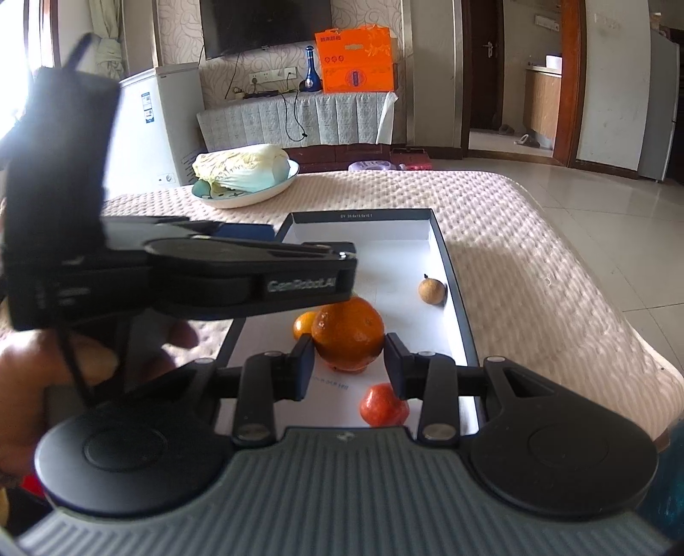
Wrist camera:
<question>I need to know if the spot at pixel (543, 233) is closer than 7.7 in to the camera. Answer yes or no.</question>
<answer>no</answer>
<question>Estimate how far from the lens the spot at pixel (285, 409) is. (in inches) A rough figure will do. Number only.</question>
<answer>8</answer>
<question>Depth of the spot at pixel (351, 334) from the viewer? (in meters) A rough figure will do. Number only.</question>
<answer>0.13</answer>
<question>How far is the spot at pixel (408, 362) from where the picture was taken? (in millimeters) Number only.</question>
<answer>100</answer>
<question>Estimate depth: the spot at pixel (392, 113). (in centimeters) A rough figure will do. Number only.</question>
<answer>160</answer>
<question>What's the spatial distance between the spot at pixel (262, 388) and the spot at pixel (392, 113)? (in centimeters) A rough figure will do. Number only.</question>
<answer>177</answer>
